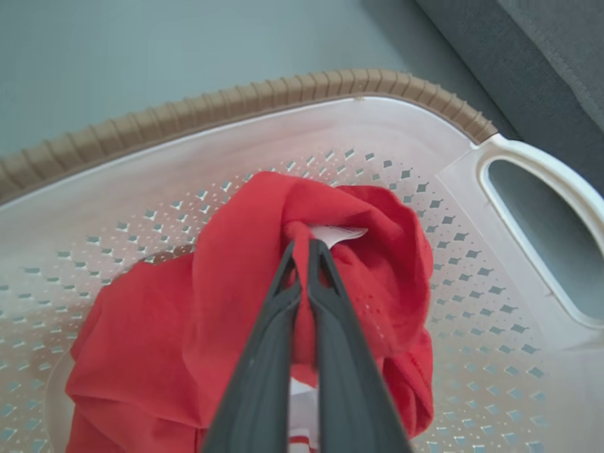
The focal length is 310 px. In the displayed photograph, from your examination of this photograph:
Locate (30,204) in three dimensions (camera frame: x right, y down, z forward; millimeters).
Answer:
(-92, -7, 101)

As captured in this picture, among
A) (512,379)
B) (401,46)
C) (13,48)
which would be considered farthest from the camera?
(401,46)

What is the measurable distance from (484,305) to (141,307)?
20.3cm

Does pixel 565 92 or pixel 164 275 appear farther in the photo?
pixel 565 92

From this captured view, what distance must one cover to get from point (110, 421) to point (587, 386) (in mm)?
245

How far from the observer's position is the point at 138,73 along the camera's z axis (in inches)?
10.48

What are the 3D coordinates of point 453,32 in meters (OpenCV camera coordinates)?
(0.168, -0.214, 0.338)

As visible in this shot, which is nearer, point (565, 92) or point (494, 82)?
point (565, 92)

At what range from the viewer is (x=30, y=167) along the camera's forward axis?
9.5 centimetres

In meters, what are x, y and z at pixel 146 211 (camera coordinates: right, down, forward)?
(-0.075, -0.007, 0.148)

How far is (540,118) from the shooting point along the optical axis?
0.298 meters

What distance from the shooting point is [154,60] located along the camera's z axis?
27.4 cm

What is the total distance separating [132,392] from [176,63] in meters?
0.267

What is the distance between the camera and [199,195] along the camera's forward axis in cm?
16.1

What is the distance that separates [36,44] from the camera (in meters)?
0.246

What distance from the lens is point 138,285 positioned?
169mm

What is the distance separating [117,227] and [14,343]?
0.077 m

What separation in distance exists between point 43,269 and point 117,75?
7.92 inches

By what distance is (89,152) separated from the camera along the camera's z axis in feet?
0.339

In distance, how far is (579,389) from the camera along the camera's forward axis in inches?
5.70

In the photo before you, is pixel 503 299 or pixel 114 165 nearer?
pixel 114 165

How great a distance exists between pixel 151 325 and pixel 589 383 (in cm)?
22.7

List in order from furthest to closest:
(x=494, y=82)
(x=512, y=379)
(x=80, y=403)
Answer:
(x=494, y=82) → (x=512, y=379) → (x=80, y=403)
